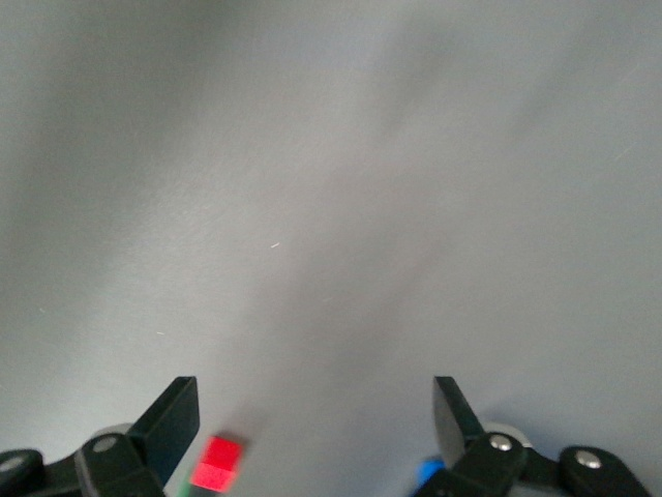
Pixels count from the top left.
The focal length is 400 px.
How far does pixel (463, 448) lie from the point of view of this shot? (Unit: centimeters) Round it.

The camera is 11 cm from pixel (463, 448).

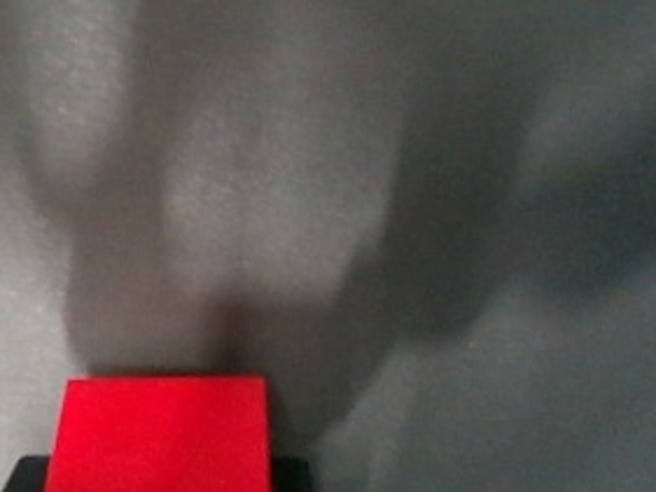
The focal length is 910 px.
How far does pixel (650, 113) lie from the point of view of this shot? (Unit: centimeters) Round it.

The camera is 13 cm from pixel (650, 113).

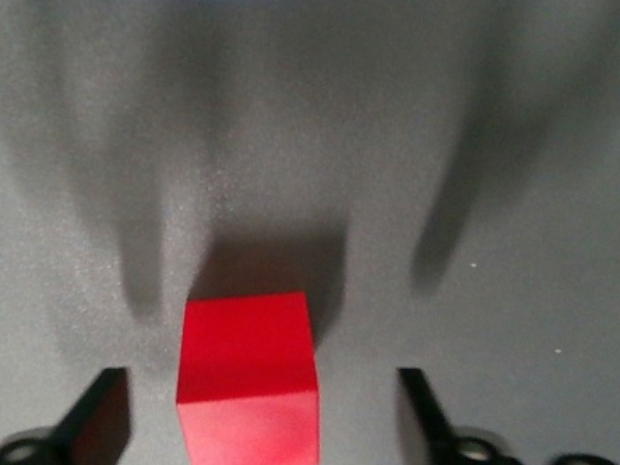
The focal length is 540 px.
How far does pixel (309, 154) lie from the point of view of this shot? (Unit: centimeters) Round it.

The camera is 13 cm from pixel (309, 154).

